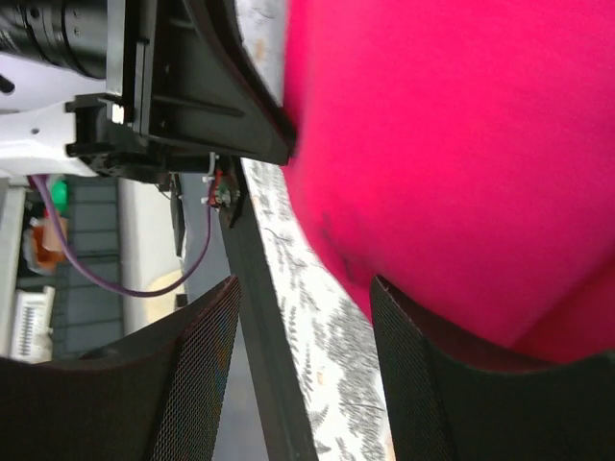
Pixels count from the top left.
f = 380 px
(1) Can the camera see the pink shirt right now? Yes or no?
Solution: yes
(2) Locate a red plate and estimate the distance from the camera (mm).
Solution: no red plate in this image
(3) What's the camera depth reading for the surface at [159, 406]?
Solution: 70 mm
